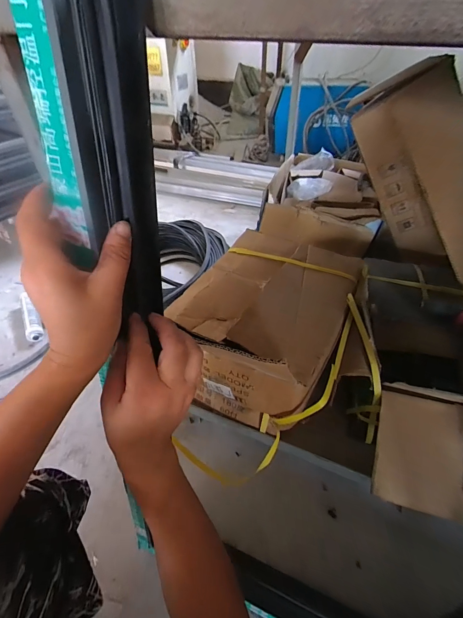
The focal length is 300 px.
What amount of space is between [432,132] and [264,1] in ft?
2.504

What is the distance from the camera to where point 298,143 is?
83.96 inches

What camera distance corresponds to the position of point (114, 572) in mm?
584

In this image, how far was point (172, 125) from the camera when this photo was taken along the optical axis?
90.24 inches

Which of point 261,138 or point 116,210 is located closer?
point 116,210

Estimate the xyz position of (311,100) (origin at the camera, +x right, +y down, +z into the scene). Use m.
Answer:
(0.546, -1.421, 2.086)

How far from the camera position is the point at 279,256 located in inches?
26.16

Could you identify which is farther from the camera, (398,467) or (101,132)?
(398,467)

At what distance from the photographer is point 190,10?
200 millimetres

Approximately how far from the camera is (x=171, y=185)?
2.147 meters

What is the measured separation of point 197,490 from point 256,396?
0.299 m

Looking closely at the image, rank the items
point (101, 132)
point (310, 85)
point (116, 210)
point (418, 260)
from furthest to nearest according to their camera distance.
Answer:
point (310, 85)
point (418, 260)
point (116, 210)
point (101, 132)

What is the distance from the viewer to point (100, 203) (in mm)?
243

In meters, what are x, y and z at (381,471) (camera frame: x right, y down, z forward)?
(0.235, 0.256, 0.466)

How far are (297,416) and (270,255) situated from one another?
34.3 centimetres

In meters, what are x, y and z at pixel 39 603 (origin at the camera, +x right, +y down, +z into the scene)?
(-0.184, 0.281, 0.285)

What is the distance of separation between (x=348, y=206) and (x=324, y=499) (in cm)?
80.5

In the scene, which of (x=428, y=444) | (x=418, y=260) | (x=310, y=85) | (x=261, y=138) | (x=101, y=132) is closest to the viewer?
(x=101, y=132)

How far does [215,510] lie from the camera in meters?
0.630

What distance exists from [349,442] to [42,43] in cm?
72.2

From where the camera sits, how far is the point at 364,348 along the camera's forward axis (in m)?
0.510

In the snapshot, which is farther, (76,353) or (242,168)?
(242,168)

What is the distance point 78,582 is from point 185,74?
9.246ft
